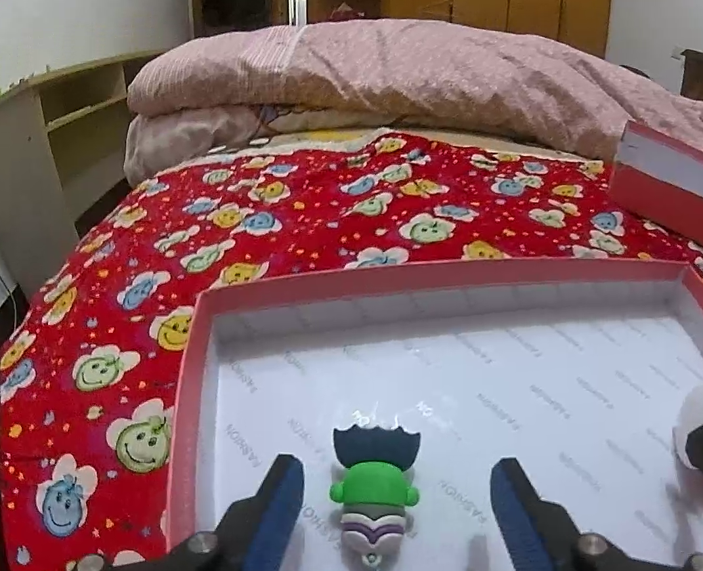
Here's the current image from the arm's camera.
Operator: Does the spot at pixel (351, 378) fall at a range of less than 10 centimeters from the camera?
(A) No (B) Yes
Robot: A
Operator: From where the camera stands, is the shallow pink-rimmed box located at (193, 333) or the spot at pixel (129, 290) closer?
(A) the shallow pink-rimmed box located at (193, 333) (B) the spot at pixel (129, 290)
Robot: A
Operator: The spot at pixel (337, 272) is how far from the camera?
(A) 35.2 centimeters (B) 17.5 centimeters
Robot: B
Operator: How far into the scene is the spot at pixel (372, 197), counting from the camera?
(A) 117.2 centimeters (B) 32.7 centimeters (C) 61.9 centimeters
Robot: B
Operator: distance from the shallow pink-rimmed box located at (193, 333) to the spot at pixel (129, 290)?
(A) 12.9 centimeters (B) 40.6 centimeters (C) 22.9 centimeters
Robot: A
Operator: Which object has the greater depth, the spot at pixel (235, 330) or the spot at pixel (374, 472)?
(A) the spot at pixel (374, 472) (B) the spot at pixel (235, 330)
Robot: B
